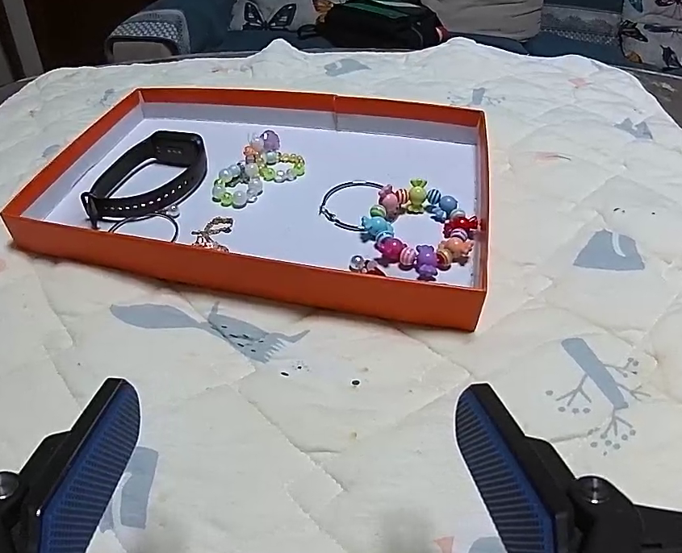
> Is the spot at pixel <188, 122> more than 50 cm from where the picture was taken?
No.
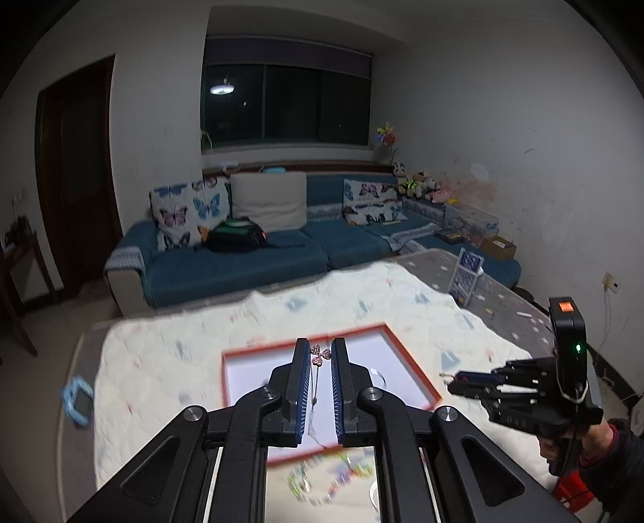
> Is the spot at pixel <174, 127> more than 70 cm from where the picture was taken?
Yes.
